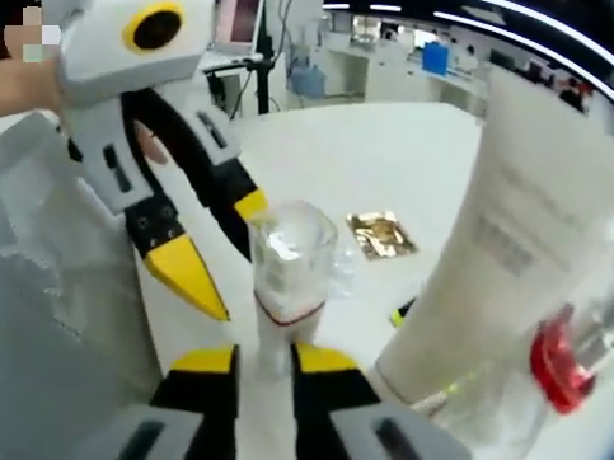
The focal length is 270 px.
How much deeper does the spot at (318,336) sit in the image than the spot at (384,374)? (in mm)
56
Tell me the distance from the viewpoint to the spot at (343,108). (in mm)
625
I'm wondering how far the spot at (200,6) is from the spot at (244,358). (in mm)
208
What's the depth of the spot at (200,6) in this frame? (in mm)
78
What depth would a depth sensor at the camera report for the spot at (244,358)? (in mm)
167
Let me check the distance from the spot at (294,121) to the spot at (343,108). (in mm)
180
Verify: the spot at (289,50) has smaller depth from the camera than the spot at (294,121).
no
Work out how far the spot at (318,336) is from the spot at (384,374). (in mm)
67
